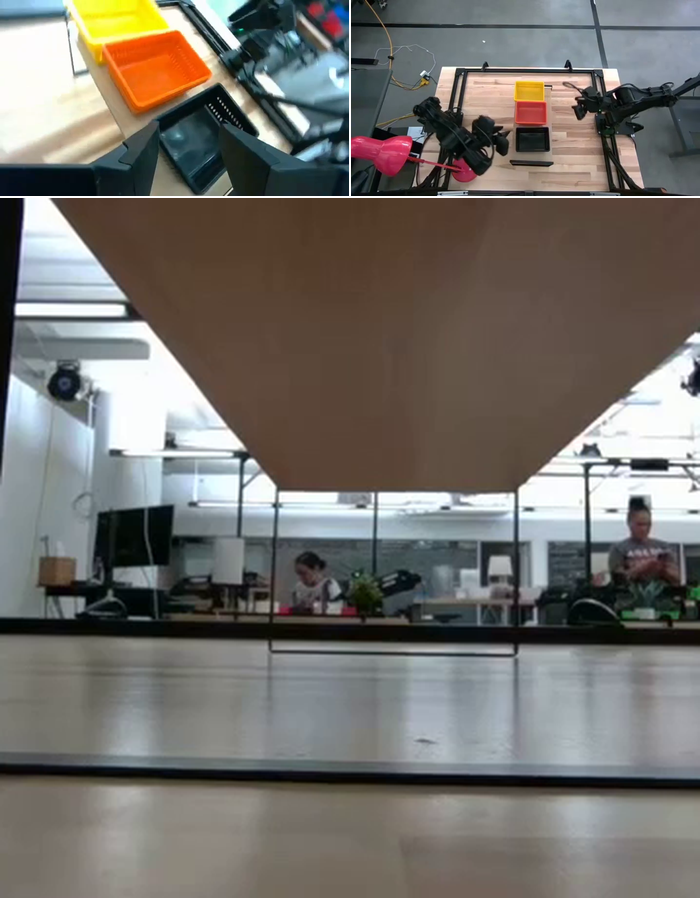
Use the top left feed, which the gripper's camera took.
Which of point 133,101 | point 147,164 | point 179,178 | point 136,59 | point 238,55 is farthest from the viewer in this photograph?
point 238,55

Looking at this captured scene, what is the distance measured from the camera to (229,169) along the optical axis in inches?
3.56

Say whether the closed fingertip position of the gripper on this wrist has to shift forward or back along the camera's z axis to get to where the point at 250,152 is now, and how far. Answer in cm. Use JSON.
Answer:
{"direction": "back", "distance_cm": 4.0}

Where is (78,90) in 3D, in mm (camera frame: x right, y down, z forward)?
(-237, -22, 429)

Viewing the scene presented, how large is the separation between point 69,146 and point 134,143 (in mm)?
366

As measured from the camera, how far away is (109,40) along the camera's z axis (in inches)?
10.20

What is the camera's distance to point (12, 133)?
338 millimetres

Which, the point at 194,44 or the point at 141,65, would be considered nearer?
the point at 141,65

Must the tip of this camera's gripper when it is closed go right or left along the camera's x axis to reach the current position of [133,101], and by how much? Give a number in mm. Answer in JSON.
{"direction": "left", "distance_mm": 66}

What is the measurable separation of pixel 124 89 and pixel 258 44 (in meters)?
0.483

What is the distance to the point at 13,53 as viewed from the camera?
407 millimetres

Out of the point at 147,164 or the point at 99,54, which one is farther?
the point at 99,54

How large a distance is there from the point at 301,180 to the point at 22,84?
50.5 cm

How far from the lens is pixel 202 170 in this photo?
30.2 centimetres

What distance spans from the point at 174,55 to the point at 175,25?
15.05 inches

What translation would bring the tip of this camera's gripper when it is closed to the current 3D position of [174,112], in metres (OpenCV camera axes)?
(-0.012, 0.002, 0.173)

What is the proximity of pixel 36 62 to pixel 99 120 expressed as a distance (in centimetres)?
20.5

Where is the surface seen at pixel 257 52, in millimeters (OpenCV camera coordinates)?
(268, -153, 570)

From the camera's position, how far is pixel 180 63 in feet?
1.158

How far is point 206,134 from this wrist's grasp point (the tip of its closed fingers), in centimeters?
24.0

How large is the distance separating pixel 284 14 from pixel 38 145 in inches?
23.13

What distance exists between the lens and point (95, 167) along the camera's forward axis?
0.123 ft

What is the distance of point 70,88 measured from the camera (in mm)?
423

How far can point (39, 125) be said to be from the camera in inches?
14.27

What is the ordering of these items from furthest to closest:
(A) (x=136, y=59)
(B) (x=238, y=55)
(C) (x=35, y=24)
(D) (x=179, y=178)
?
(B) (x=238, y=55) > (C) (x=35, y=24) > (A) (x=136, y=59) > (D) (x=179, y=178)

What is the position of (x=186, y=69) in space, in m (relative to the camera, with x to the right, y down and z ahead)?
(0.021, -0.058, 0.348)

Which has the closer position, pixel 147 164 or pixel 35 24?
pixel 147 164
